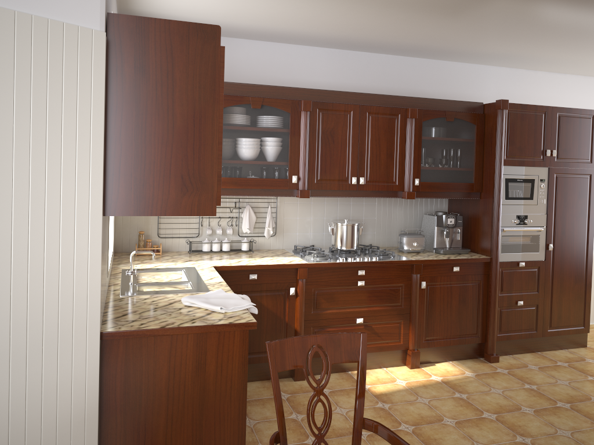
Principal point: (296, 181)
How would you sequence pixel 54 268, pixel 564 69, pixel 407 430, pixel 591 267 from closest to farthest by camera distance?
1. pixel 54 268
2. pixel 407 430
3. pixel 591 267
4. pixel 564 69

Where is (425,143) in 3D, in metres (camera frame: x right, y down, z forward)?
(0.99, -0.29, 3.95)

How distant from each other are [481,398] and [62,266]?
9.10 ft

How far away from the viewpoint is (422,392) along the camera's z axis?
134 inches

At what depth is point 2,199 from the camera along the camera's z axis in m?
1.64

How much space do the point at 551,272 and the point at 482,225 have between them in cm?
74

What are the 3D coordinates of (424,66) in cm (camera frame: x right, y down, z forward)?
(110, -100, 444)

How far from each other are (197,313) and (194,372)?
26cm

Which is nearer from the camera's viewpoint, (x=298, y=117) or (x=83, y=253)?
(x=83, y=253)

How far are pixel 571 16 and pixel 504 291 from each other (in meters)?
2.10

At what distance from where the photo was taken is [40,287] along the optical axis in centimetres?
174

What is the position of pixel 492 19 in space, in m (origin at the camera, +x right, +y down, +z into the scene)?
(1.24, -1.03, 3.25)

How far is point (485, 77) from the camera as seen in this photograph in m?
4.64

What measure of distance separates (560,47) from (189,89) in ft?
10.3

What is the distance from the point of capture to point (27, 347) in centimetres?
172

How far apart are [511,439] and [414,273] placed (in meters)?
1.25

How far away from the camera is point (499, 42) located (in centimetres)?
382

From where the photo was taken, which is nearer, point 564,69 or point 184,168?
point 184,168

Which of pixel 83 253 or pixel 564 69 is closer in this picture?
pixel 83 253

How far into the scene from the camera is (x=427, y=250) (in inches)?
166

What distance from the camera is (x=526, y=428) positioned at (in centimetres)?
296

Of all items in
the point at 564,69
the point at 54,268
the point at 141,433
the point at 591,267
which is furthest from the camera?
the point at 564,69

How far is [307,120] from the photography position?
3.61 metres
